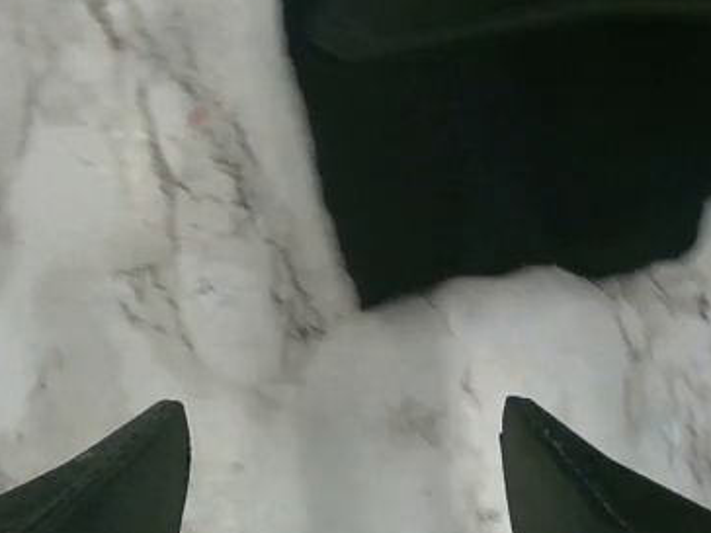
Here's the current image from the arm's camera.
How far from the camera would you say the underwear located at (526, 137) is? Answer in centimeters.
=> It's about 19.8 cm away.
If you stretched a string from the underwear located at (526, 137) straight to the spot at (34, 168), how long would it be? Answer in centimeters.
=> That's roughly 13.5 cm.
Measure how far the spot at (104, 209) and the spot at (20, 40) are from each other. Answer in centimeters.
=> Around 5.2 cm.
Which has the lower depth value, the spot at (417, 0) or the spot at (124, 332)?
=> Looks like the spot at (417, 0).
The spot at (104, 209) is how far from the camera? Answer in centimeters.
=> Close to 21.8 cm.
